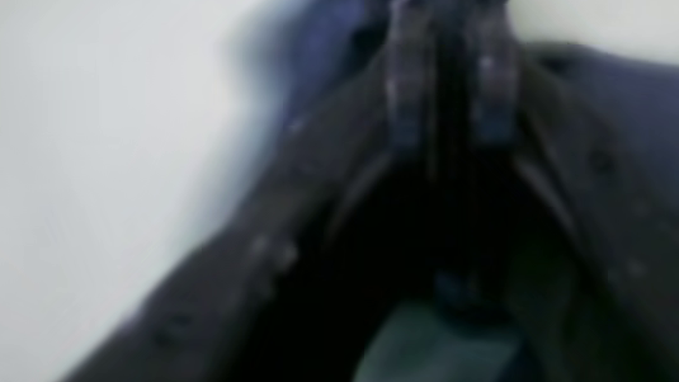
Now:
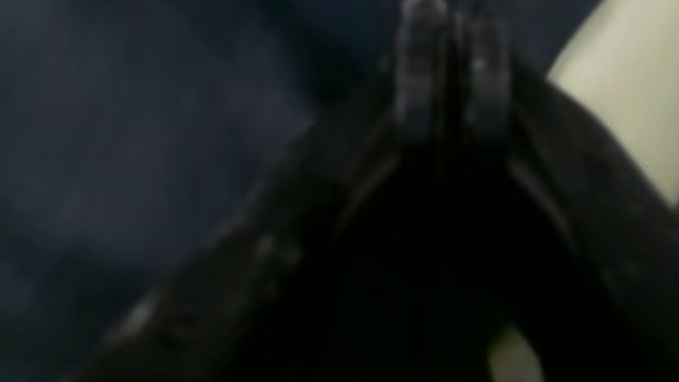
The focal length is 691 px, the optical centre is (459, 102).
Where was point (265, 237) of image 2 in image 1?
on the gripper
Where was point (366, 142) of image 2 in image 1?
on the gripper
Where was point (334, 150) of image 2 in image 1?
on the gripper
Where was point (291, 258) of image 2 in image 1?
on the gripper
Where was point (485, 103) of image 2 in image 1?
on the gripper
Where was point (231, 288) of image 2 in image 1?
on the gripper
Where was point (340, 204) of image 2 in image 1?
on the gripper
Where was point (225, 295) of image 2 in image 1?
on the gripper
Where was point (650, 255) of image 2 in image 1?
on the gripper
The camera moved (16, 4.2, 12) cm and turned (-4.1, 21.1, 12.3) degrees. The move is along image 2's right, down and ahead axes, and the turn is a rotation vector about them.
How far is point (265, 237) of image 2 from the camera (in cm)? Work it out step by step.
Same point in image 1: it moves with the camera, so can't triangulate
Estimated depth ≈ 7.2 cm
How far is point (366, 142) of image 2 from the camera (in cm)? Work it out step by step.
Same point in image 1: it moves with the camera, so can't triangulate
Estimated depth ≈ 8.6 cm
